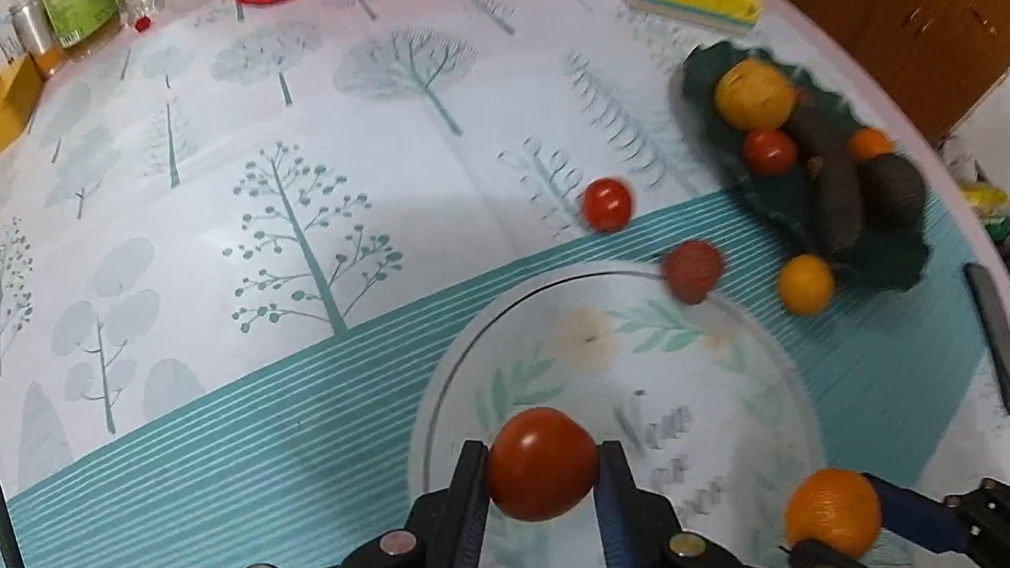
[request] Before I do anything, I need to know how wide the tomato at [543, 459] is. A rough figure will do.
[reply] I'd put it at 3 cm.
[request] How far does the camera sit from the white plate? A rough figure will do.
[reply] That's 20 cm.
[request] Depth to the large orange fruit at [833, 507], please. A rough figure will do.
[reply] Somewhere near 13 cm.
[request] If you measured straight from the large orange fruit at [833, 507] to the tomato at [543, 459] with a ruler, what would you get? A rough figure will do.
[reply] ~11 cm
